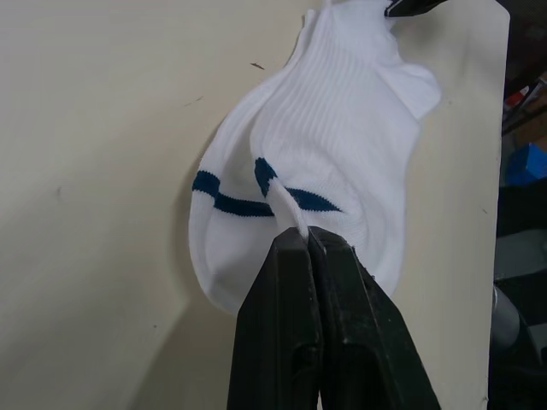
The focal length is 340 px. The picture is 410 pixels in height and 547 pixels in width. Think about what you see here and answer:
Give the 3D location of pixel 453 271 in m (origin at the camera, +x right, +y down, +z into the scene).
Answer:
(0.083, 0.031, 0.155)

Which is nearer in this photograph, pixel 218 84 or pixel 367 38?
pixel 218 84

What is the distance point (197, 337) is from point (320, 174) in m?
0.07

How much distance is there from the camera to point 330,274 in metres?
0.07

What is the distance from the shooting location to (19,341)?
0.08m

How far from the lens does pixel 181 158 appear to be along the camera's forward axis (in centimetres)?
12.0

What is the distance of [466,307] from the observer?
146 millimetres

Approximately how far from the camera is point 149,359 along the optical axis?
0.09 m

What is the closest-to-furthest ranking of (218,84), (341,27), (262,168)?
(262,168) → (218,84) → (341,27)

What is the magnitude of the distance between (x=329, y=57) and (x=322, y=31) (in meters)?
0.02

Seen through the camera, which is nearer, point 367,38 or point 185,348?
point 185,348

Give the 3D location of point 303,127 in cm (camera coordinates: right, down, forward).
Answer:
(1.3, -3.3, 14.5)

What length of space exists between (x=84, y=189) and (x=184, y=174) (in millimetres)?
31

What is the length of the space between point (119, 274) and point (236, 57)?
0.395 feet

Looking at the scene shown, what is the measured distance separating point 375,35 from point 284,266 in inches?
7.97

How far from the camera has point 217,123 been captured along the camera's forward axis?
134mm

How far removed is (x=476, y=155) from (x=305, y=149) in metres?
0.15

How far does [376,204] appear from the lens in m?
0.14

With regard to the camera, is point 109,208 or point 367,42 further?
point 367,42

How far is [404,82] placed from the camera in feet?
0.69

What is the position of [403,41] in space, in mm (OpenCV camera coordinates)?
(104, -131, 269)

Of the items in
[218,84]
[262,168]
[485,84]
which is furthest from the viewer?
[485,84]

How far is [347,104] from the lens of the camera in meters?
0.17
